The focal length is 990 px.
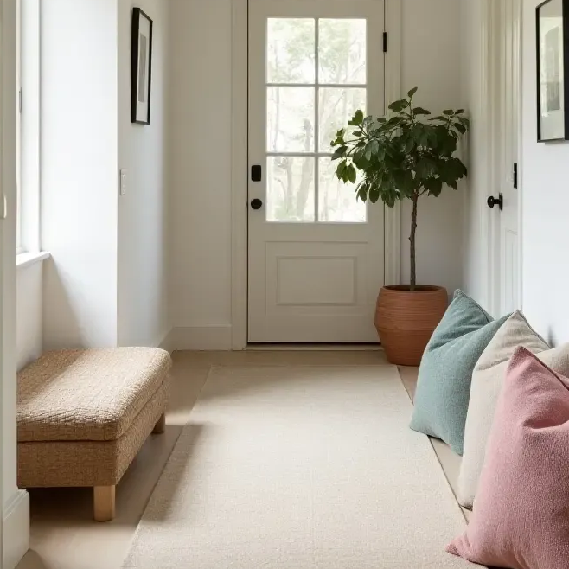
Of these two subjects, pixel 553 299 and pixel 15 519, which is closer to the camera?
pixel 15 519

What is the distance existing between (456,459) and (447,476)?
19 centimetres

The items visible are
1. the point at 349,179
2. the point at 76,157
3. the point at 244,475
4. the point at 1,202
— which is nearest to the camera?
the point at 1,202

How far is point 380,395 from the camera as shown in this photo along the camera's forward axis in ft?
15.1

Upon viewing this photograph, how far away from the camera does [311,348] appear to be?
575cm

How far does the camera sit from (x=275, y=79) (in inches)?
220

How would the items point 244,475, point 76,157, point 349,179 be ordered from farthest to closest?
1. point 349,179
2. point 76,157
3. point 244,475

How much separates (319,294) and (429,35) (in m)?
1.61

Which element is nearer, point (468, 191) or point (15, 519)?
point (15, 519)

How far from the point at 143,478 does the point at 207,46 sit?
9.77 feet

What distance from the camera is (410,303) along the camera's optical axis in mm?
5206

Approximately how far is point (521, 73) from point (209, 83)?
2.14 metres

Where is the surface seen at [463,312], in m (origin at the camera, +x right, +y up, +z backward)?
(0.70, -0.11, -3.86)

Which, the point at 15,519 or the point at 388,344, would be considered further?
the point at 388,344

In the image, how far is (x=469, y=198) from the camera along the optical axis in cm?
536

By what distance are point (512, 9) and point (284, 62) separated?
1.52 meters

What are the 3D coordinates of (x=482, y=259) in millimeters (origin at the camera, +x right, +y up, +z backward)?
(995, 124, -4958)

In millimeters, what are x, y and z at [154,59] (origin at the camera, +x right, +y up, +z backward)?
(-667, 1153, -5039)

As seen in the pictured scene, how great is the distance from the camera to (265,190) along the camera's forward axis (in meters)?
5.67

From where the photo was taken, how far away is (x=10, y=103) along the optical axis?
8.43 feet

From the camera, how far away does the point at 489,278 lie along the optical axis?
191 inches

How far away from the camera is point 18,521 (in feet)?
8.88

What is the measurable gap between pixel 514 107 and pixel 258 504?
88.6 inches
